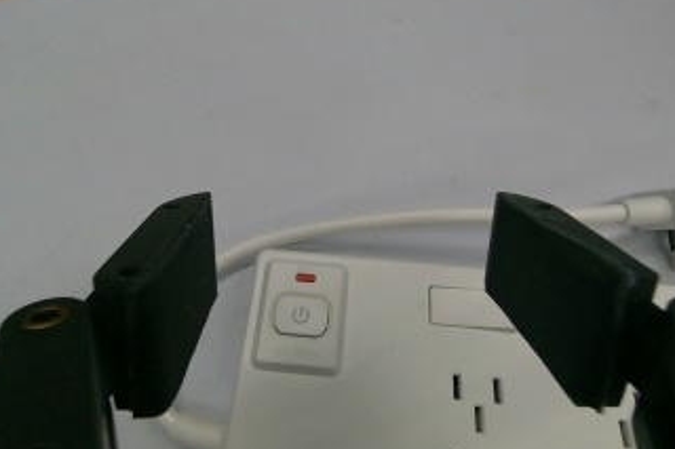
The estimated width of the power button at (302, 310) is 0.7 inches.
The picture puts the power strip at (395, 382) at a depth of 5.8 inches.
